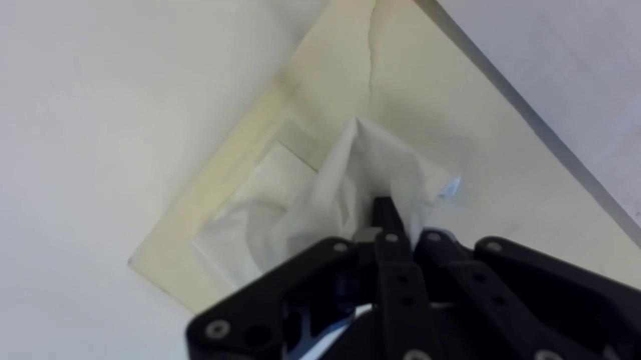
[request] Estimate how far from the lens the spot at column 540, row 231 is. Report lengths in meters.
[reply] About 0.174 m.
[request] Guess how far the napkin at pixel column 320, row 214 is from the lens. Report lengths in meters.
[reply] About 0.162 m.
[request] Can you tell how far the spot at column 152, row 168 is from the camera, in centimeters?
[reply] About 18.0 cm.
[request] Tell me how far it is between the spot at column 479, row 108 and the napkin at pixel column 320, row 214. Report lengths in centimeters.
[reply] About 8.7 cm.
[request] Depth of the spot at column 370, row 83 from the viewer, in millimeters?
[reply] About 166 mm.
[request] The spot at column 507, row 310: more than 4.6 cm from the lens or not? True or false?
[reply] True.
